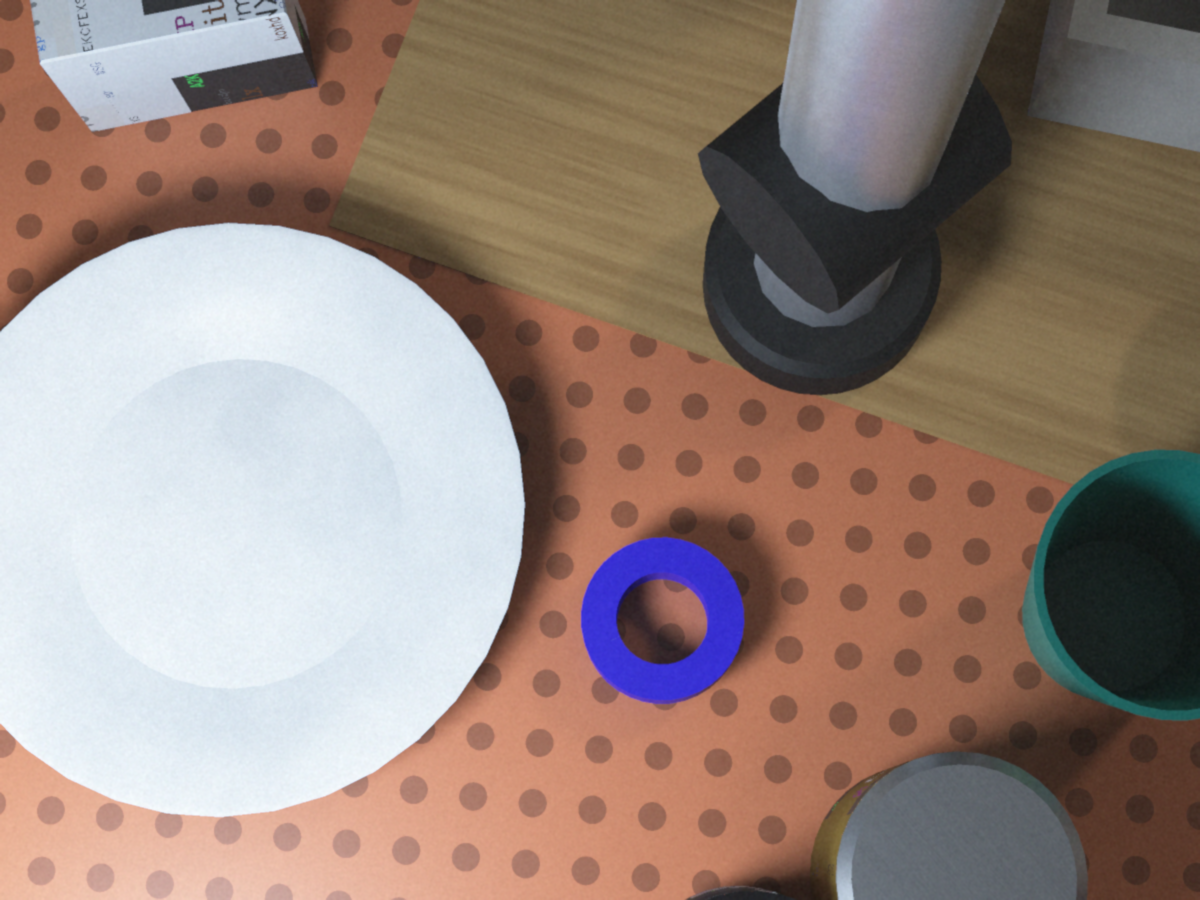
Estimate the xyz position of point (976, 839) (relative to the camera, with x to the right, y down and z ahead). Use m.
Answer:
(0.111, 0.115, 0.617)

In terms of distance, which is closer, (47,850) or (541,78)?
(47,850)

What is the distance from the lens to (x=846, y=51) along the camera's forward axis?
49.1cm

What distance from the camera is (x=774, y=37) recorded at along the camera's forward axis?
0.781 meters

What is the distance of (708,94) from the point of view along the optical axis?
0.777m

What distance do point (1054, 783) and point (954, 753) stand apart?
118 mm

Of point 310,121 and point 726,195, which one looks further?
point 310,121

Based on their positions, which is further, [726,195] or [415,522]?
[415,522]

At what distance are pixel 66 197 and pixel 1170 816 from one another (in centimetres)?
45.5

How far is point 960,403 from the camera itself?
75.3cm

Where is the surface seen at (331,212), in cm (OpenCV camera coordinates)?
(-9.9, -8.7, 77.3)

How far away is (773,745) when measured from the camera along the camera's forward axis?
0.732 meters

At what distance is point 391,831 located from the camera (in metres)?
0.729

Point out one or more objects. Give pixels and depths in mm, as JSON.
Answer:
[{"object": "cup", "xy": [1123, 586], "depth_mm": 736}]

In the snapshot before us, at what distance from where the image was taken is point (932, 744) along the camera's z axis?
731mm

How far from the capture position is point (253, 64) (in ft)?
2.458

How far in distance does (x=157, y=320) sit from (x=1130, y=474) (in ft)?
1.127

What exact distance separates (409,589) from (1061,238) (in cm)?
26.8
